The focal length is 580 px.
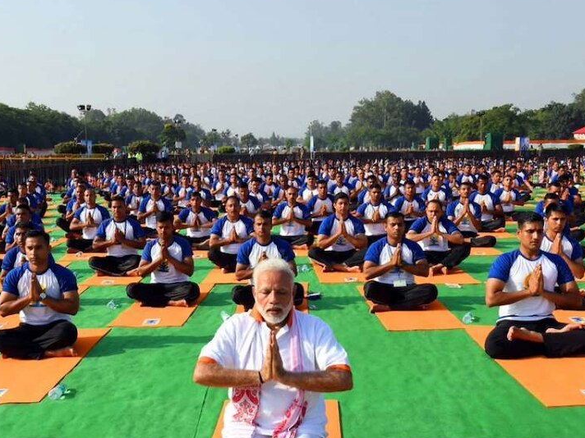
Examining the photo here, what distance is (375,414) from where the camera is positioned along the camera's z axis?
4.74 metres

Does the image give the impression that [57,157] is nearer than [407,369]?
No

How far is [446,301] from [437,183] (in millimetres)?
6999

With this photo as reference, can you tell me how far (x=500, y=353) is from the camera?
5755 mm

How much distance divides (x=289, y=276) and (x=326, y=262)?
6840 millimetres

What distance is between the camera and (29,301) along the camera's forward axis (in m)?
6.19

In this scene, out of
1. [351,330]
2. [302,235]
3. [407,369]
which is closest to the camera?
[407,369]

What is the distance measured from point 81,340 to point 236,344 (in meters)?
3.94

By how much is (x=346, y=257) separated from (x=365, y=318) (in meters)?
2.92

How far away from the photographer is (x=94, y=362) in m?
6.10

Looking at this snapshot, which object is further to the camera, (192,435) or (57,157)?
(57,157)

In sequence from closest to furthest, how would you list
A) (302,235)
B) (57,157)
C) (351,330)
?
(351,330) < (302,235) < (57,157)

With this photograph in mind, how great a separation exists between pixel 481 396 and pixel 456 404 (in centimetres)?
29

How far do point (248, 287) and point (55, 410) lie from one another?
126 inches

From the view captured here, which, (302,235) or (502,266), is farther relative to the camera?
(302,235)

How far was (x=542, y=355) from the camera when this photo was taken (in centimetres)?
579

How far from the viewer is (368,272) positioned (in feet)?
25.2

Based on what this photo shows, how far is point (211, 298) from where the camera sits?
8.65m

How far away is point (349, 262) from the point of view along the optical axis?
10159 mm

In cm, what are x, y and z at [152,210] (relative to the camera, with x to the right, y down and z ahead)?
(-318, -19, 1316)

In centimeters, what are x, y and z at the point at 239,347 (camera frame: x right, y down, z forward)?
(-32, 79, 351)

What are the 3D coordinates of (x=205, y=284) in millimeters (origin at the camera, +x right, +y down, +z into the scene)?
(-1425, 1081, 9512)

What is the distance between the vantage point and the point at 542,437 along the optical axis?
4.27 m
